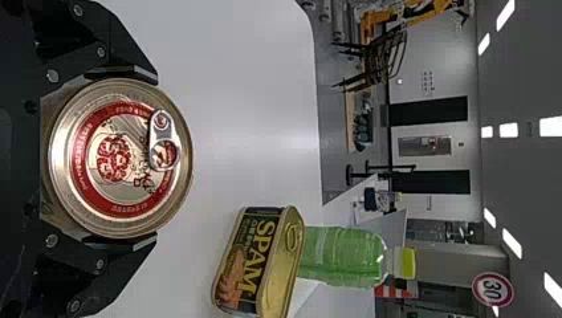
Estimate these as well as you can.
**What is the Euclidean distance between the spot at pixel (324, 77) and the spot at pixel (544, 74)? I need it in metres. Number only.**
3.34

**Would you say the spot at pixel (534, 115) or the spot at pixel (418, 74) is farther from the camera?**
spot at pixel (418, 74)

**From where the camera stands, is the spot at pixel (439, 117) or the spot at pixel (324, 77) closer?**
spot at pixel (324, 77)

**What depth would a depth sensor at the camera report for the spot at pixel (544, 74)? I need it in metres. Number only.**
4.10

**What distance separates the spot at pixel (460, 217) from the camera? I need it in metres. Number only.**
7.12

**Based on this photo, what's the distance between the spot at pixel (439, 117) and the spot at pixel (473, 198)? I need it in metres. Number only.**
2.14

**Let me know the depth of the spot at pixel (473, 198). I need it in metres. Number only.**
6.92

